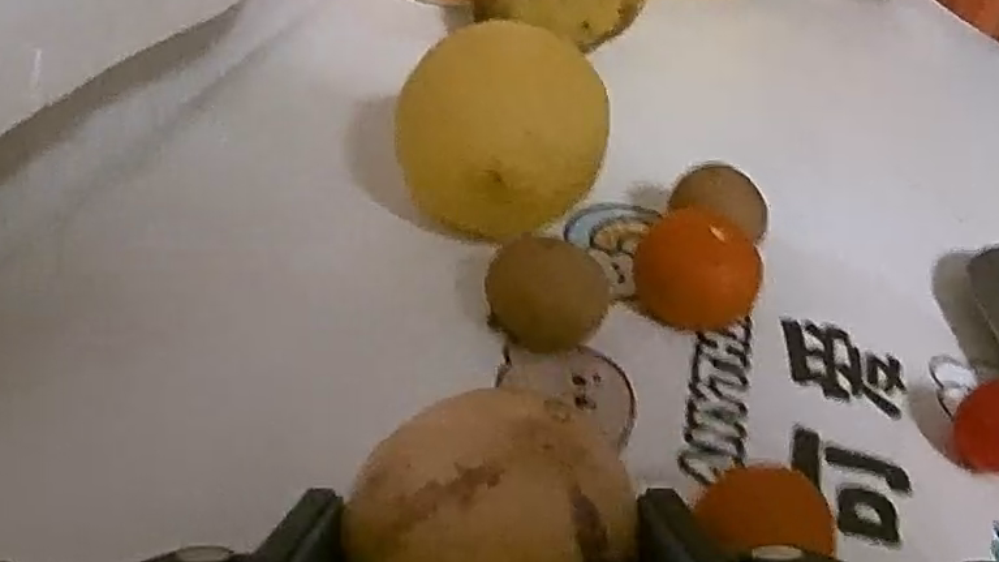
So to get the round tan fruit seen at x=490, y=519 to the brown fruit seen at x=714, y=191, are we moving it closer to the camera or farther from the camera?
Farther.

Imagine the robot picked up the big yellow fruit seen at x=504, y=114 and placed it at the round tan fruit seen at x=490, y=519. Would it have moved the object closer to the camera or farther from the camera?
Closer.

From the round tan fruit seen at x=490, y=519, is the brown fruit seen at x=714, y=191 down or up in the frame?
Up.

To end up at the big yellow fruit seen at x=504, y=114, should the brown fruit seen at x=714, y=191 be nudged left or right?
Left.

